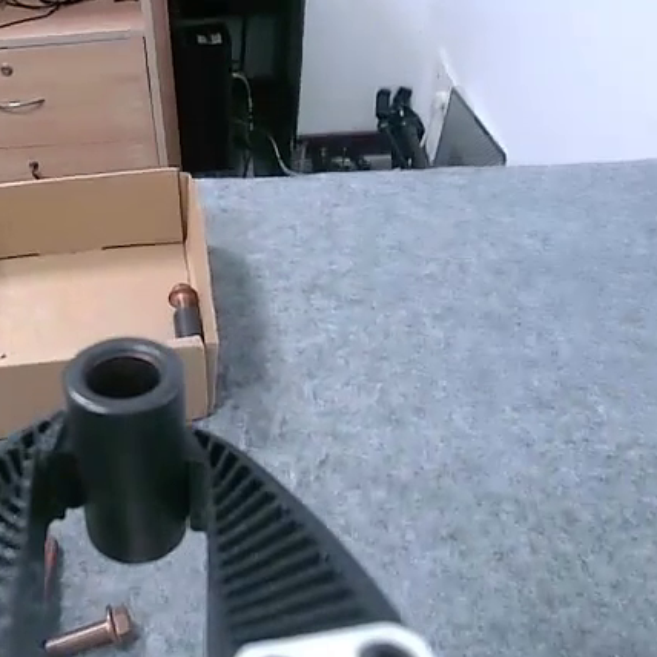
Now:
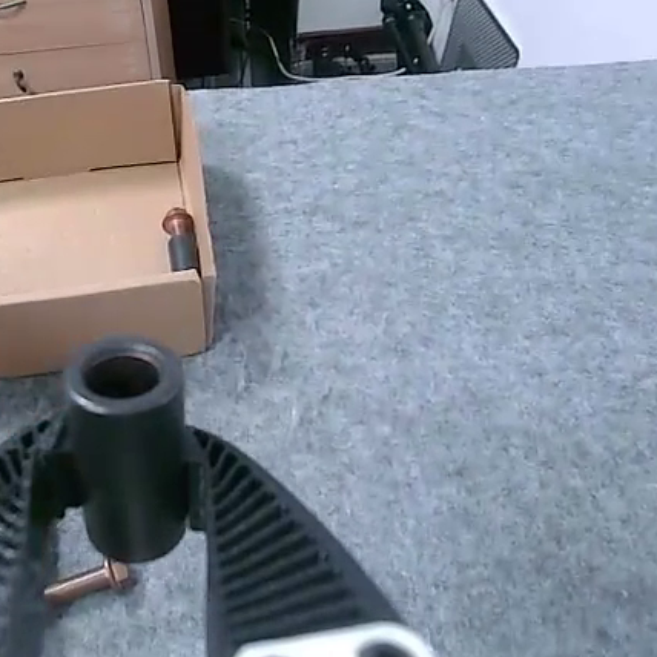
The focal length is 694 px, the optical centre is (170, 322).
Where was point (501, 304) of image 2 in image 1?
[488, 379]
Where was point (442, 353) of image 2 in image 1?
[434, 423]
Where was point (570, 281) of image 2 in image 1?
[554, 359]
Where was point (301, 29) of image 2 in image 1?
[301, 132]
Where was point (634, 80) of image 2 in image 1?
[610, 178]
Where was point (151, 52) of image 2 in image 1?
[159, 148]
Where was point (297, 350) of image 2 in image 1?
[295, 418]
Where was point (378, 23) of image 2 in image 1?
[373, 128]
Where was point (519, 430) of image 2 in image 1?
[509, 497]
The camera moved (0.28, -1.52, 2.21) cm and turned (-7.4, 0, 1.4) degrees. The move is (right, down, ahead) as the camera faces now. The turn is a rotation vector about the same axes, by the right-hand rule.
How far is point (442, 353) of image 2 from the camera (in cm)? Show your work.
Match in image 1: (434, 423)
Lens distortion: small
With the camera's turn undone = (434, 423) rotated by (7.4, 0, -1.4) degrees = (433, 326)
Parallax in y = 326 − 353 = -27 px
Pixels from centre = 326 − 322 = 4 px
Depth = (focal length × move down − pixels from centre × move ahead) / parallax = (694 × (-1.52) − 4 × 2.21) / (-27) = (-1054.88 − 8.84) / (-27) = -1063.72 / (-27) = 39.4 cm
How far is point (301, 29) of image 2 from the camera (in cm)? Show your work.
Match in image 1: (301, 132)
Lens distortion: small
With the camera's turn undone = (301, 132) rotated by (7.4, 0, -1.4) degrees = (301, 28)
Parallax in y = 28 − 29 = -1 px, too small to triangulate
Depth by eye ≈ 158.5 cm
